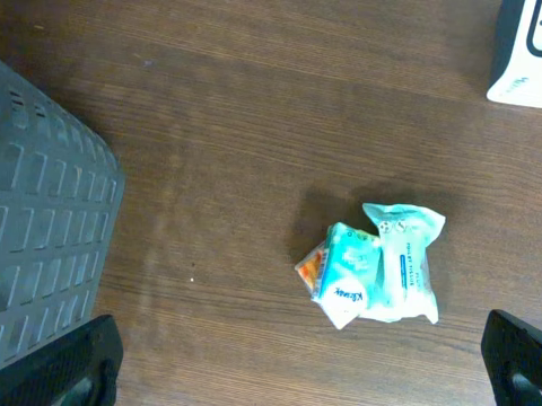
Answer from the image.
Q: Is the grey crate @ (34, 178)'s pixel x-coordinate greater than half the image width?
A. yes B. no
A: B. no
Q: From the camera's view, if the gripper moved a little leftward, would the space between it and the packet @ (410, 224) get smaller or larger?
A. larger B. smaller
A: A. larger
